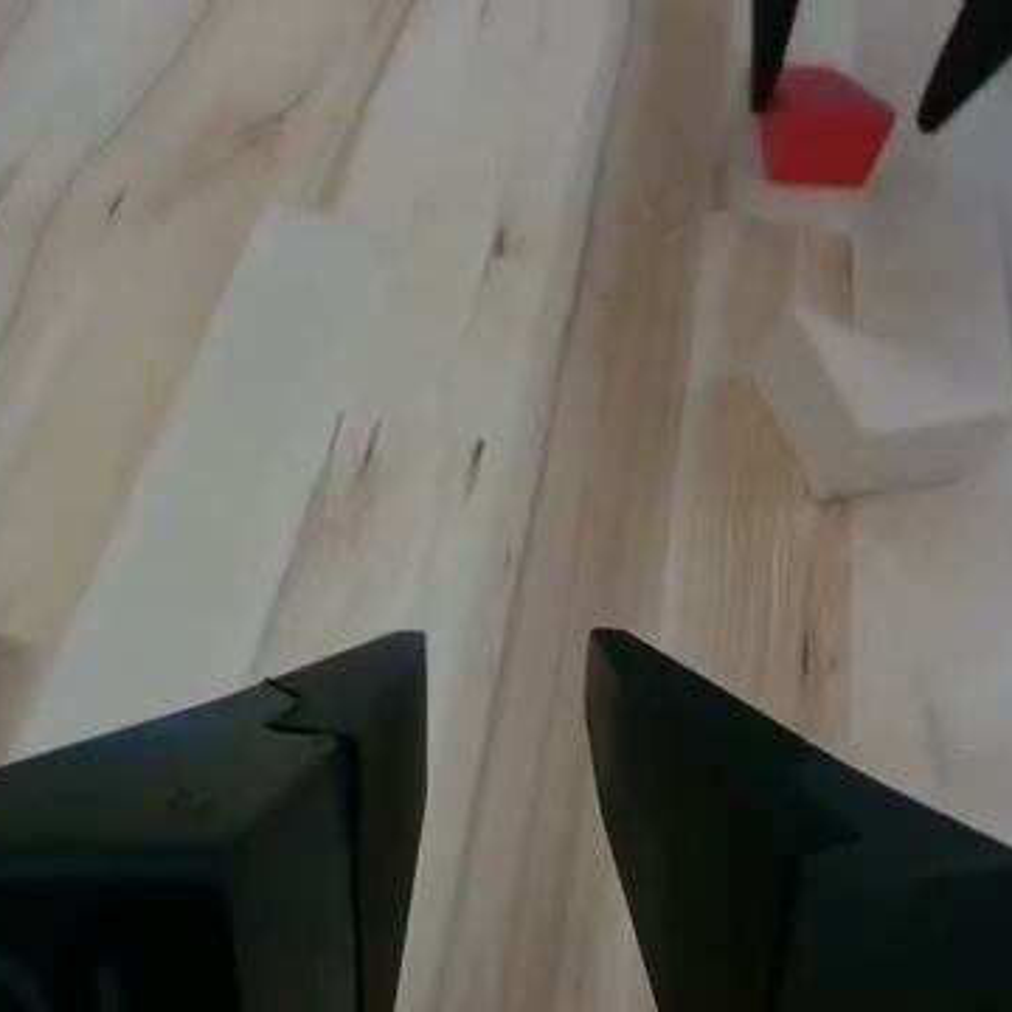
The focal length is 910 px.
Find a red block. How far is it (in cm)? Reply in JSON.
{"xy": [827, 122], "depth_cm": 27.3}
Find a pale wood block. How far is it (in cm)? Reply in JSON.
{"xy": [892, 425], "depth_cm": 20.2}
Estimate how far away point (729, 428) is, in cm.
23.8
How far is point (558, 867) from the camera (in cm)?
18.4
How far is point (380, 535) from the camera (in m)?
0.223
